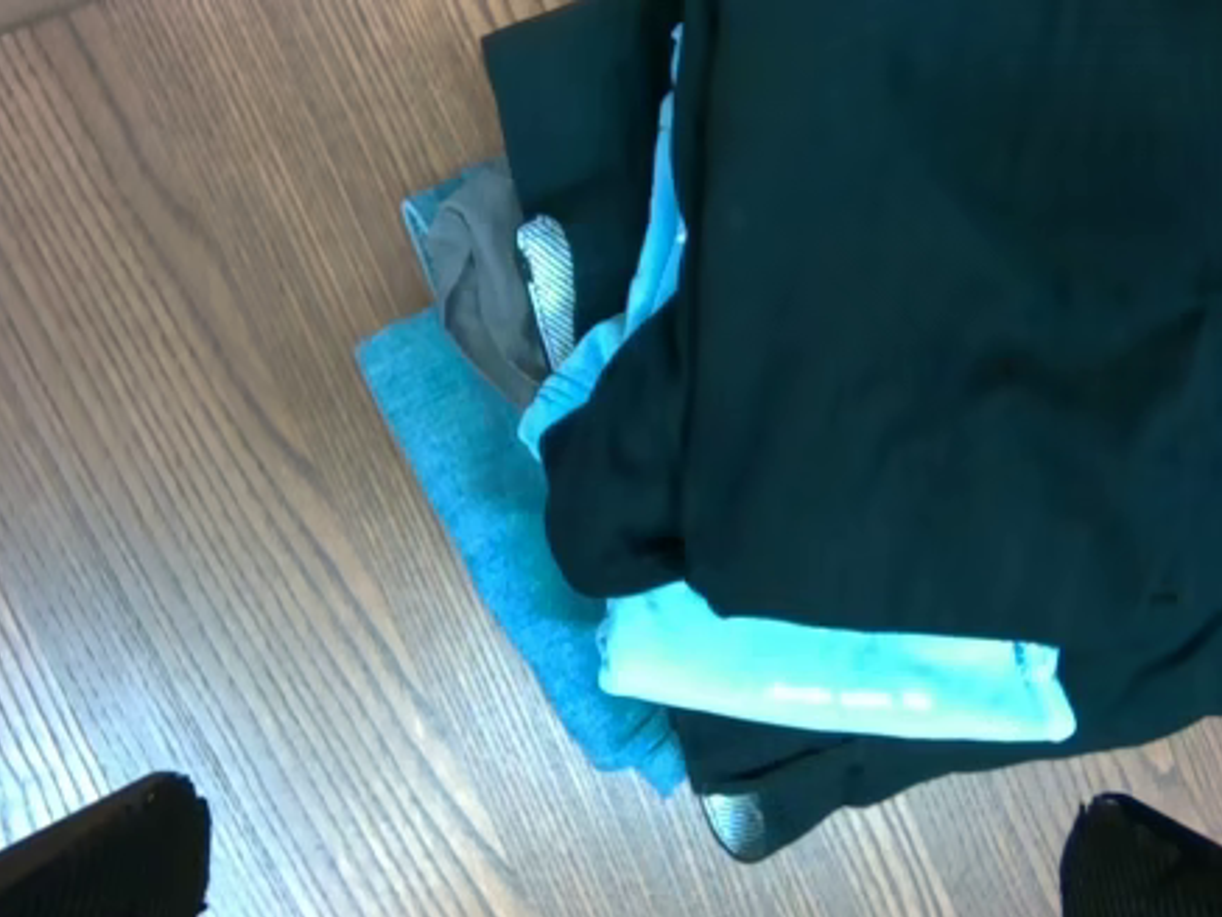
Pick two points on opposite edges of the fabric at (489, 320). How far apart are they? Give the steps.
Real size ≈ 7.4 cm
Opposite edges: (463, 182), (504, 396)
Size in pixels = √((504 - 463)² + (396 - 182)²) = 218 px
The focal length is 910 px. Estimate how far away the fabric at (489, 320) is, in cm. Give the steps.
Distance from the camera = focal length · real size / size in pixels = 910 · 7.4 / 218 = 30.9 cm
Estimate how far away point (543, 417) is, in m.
0.27
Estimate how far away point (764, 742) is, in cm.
29.4
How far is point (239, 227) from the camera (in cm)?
34.5
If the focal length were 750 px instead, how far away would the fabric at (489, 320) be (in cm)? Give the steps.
Distance from the camera = focal length · real size / size in pixels = 750 · 7.4 / 218 = 25.5 cm
